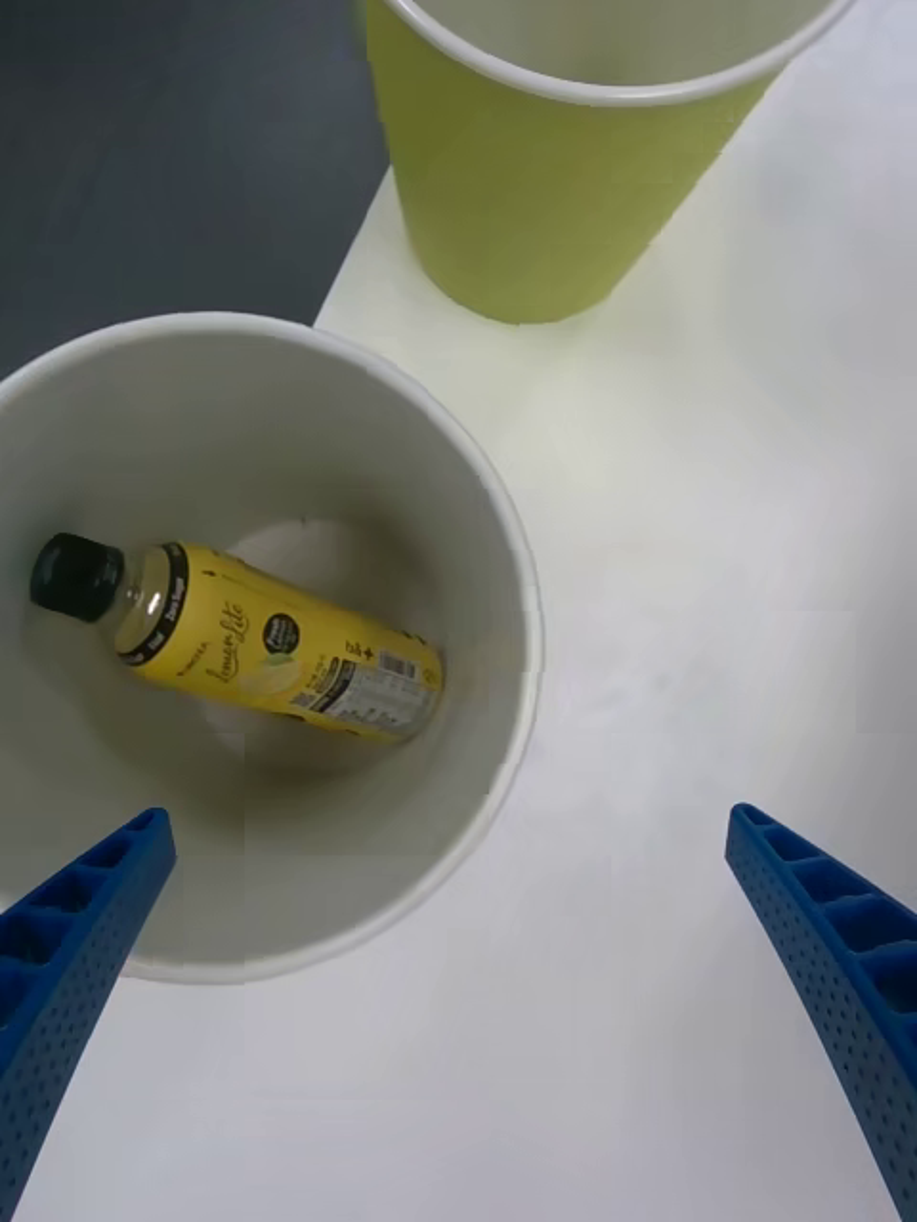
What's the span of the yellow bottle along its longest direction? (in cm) 20.8
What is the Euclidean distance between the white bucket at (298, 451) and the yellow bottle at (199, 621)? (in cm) 9.3
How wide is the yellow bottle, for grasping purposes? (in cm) 5.9
